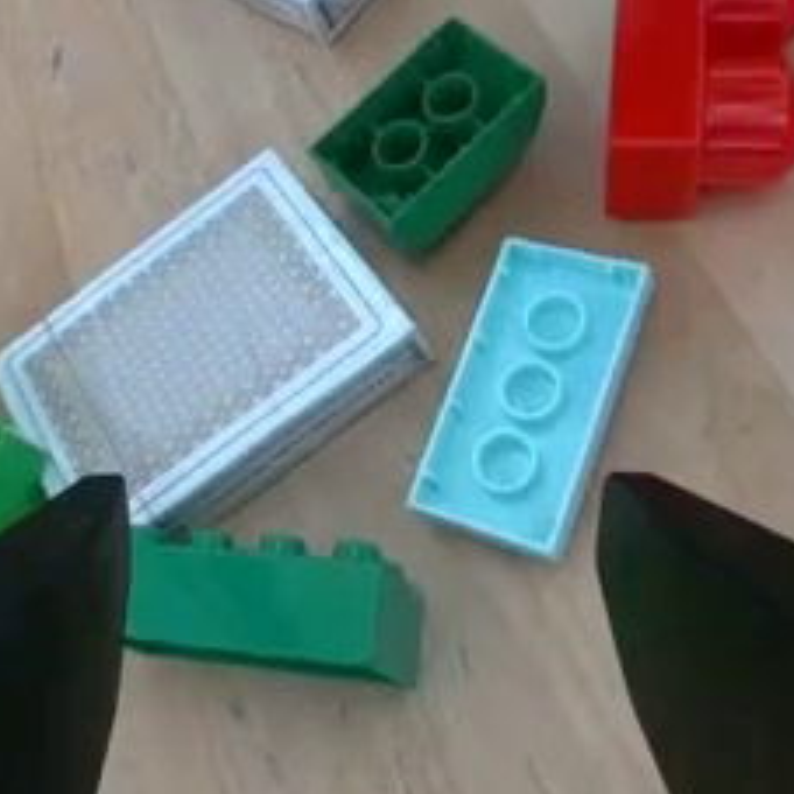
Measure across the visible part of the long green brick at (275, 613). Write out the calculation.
Actual span ≈ 2.5 cm
Edge pixels: (270, 664), (283, 536)
Span in the image = √((283 − 270)² + (664 − 536)²) = 129 px
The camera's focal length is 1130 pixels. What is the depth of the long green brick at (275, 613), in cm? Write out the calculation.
Depth = focal length × actual span / span in the image = 1130 × 2.5 / 129 = 21.9 cm
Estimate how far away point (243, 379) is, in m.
0.254
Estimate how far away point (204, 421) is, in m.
0.254
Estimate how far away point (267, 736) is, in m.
0.237
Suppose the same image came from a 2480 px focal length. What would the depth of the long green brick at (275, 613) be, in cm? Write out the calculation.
Depth = focal length × actual span / span in the image = 2480 × 2.5 / 129 = 48.1 cm
